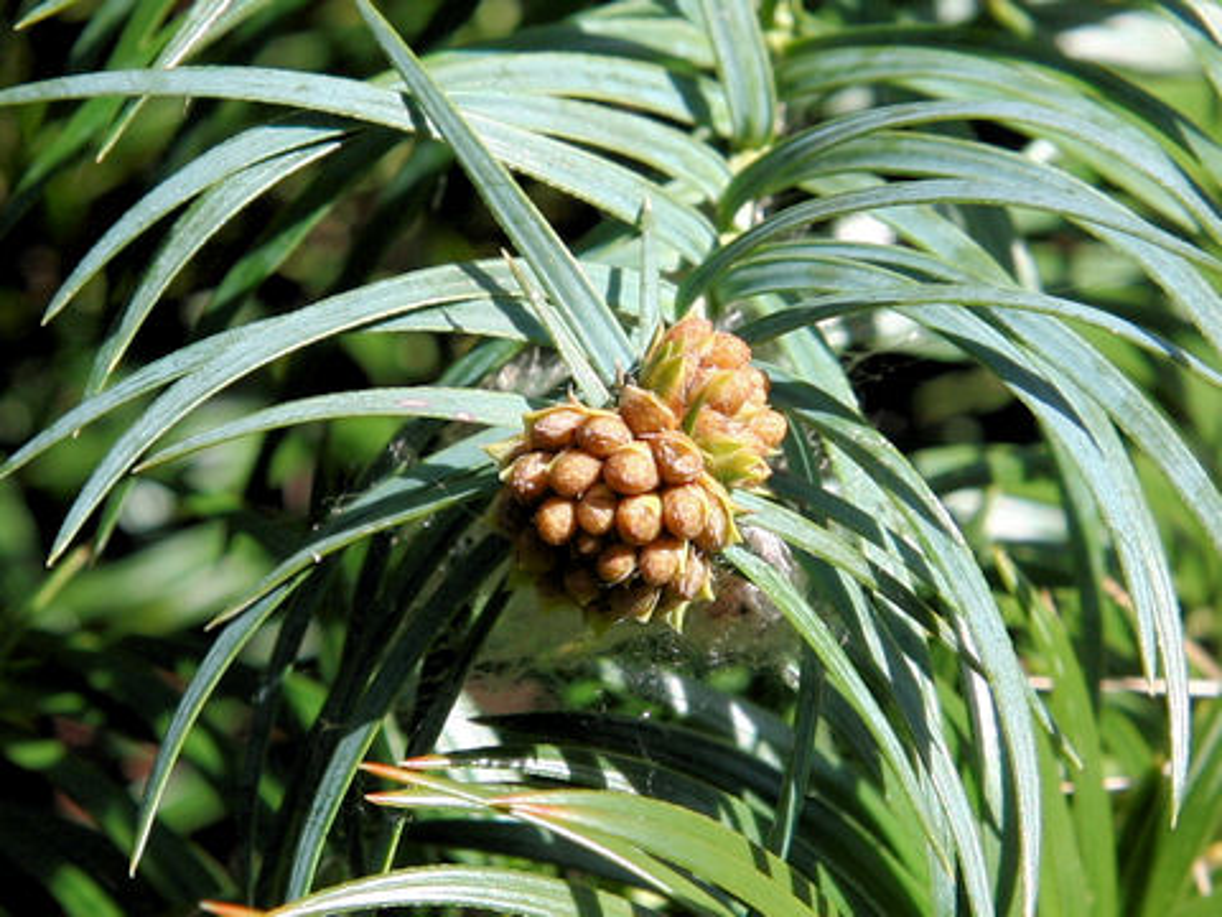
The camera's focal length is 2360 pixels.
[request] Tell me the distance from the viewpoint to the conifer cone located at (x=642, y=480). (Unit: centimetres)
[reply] 22 cm
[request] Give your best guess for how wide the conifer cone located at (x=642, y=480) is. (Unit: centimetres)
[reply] 2 cm
